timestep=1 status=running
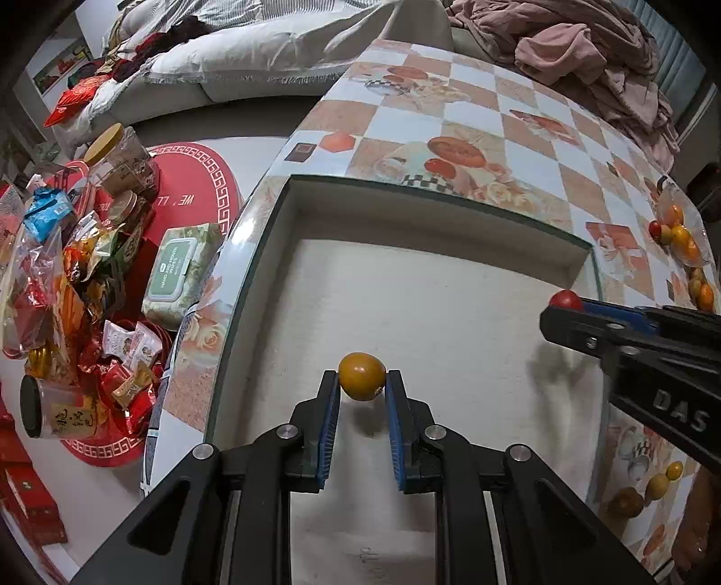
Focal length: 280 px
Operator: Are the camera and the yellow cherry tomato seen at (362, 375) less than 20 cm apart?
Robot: yes
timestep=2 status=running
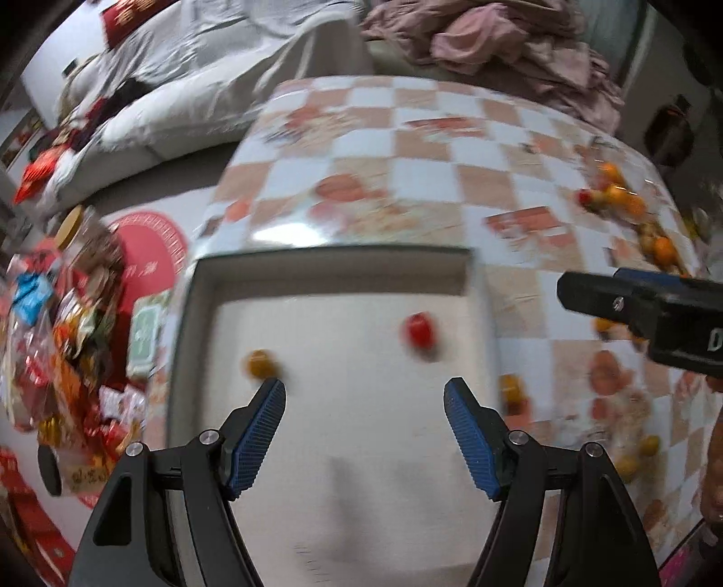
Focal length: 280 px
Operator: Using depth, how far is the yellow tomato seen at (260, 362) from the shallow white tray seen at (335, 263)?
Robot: Looks like 8.7 cm.
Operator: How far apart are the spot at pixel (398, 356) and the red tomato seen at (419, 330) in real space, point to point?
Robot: It's about 2.5 cm.
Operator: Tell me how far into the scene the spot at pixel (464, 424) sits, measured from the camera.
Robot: The depth is 9.1 cm.
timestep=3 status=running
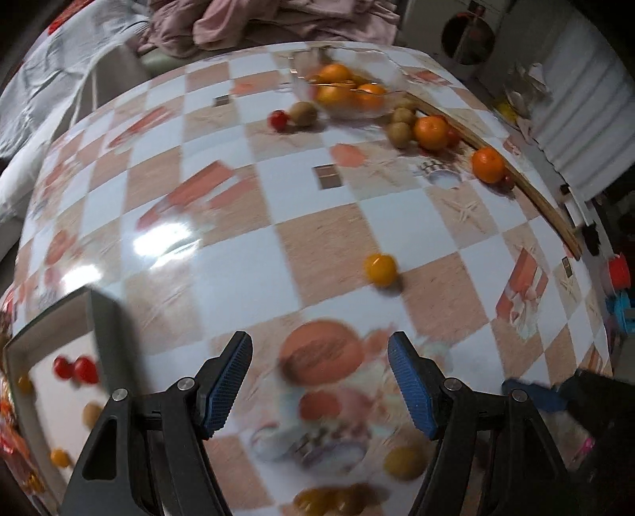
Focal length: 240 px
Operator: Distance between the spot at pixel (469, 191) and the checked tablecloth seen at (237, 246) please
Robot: About 21.7 cm.
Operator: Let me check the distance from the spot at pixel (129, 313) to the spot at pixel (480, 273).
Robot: Somewhere around 27.8 cm.
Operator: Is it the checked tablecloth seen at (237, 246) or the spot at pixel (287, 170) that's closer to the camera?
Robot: It looks like the checked tablecloth seen at (237, 246) is nearer.
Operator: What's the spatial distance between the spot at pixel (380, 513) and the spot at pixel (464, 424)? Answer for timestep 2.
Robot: roughly 10.8 cm
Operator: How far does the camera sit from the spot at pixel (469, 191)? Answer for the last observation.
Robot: Looks like 20.1 cm.
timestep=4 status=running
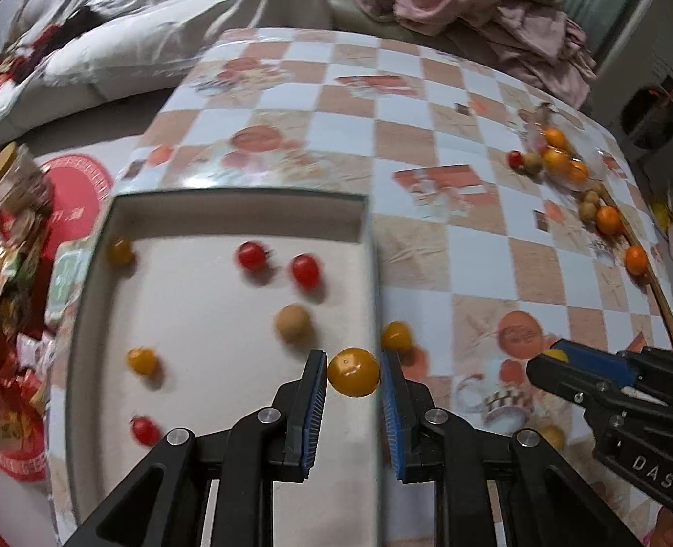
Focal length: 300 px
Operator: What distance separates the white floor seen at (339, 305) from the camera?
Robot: Looks like 20.9 cm.
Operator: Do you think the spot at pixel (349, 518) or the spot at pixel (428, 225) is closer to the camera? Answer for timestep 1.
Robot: The nearer one is the spot at pixel (349, 518).
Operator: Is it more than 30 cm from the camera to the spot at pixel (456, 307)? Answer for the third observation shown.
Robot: no
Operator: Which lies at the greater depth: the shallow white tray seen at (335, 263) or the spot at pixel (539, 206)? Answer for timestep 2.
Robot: I'd go with the spot at pixel (539, 206).
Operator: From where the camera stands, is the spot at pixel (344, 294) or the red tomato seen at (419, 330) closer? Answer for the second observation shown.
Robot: The red tomato seen at (419, 330), I think.
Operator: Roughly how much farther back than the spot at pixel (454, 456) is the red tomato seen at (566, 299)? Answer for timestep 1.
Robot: Estimated 5.1 cm.
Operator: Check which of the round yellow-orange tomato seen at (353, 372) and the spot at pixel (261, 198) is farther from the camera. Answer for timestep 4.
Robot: That would be the spot at pixel (261, 198).
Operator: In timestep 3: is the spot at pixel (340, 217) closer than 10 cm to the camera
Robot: no
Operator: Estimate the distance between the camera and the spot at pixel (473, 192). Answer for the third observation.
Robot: About 20.1 cm.
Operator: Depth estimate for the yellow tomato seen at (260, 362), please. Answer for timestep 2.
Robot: I'd estimate 17.6 cm.
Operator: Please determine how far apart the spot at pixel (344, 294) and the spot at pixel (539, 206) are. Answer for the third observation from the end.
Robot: Estimated: 22.4 cm.
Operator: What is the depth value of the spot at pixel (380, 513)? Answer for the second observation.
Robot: About 14.4 cm.
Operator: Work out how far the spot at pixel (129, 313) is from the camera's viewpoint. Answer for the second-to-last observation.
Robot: Somewhere near 14.0 cm.
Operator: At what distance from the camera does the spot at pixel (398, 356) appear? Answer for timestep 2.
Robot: Close to 18.6 cm.
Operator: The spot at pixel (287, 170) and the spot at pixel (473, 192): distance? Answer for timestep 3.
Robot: approx 18.0 cm
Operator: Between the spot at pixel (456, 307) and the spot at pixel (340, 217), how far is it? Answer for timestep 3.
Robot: Estimated: 11.0 cm.
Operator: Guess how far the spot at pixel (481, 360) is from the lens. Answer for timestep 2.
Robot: Its depth is about 16.9 cm.
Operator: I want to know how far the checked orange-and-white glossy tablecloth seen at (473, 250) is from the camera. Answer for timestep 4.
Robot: Depth: 23.9 cm.
